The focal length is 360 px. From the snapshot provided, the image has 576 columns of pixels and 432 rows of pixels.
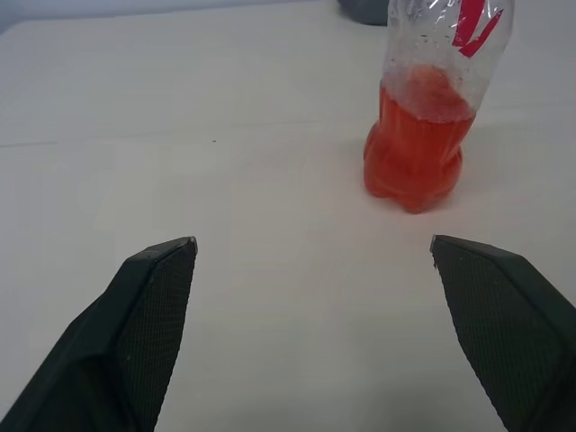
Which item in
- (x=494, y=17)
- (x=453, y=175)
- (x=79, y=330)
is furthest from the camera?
(x=453, y=175)

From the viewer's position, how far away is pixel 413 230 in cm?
22.9

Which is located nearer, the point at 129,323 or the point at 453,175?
the point at 129,323

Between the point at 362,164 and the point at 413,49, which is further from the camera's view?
the point at 362,164

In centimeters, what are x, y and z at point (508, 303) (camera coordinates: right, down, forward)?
(4.4, 1.7, 7.1)

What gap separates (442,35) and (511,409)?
0.505 feet

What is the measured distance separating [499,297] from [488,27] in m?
0.137

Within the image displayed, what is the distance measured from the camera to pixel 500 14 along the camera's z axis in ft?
0.503

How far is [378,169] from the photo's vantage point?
217 mm

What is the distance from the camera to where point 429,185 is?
209mm

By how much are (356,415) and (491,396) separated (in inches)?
2.51

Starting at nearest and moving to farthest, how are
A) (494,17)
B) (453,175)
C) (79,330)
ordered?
(79,330)
(494,17)
(453,175)

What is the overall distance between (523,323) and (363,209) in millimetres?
179

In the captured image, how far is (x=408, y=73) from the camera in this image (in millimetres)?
177

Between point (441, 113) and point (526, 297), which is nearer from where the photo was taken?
point (526, 297)

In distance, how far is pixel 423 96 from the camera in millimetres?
177

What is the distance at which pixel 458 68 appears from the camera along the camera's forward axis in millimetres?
166

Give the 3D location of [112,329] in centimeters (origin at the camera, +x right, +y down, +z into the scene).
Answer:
(-3.0, 2.0, 6.1)

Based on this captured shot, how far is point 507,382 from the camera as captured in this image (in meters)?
0.071

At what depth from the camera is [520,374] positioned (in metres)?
0.067

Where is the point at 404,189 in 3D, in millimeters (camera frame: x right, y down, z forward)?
(70, -17, 214)

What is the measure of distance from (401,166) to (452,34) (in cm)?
7.3
